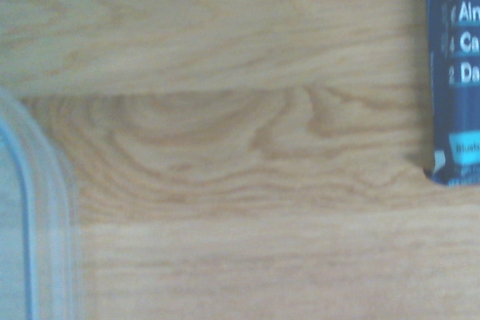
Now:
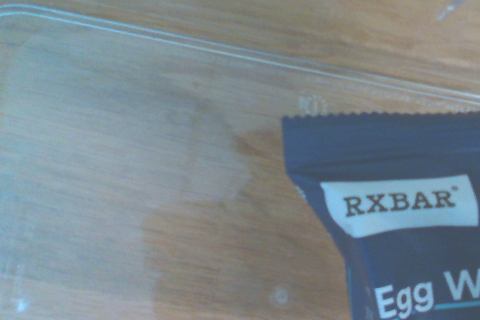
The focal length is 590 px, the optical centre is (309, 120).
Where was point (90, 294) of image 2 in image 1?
out of view
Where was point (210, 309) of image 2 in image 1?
out of view
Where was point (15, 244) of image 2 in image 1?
out of view
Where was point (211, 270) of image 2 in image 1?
out of view
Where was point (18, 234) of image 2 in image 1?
out of view
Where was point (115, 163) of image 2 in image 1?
out of view
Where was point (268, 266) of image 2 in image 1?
out of view
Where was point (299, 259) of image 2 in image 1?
out of view
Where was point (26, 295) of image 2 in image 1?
out of view
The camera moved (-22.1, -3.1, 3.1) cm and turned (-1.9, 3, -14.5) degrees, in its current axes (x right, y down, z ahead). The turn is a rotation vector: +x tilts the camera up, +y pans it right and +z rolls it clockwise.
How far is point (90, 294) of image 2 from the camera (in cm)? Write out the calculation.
In image 1: out of view, so can't triangulate
Depth by eye ≈ 18.4 cm
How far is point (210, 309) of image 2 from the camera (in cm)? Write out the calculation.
In image 1: out of view, so can't triangulate
Depth by eye ≈ 18.8 cm
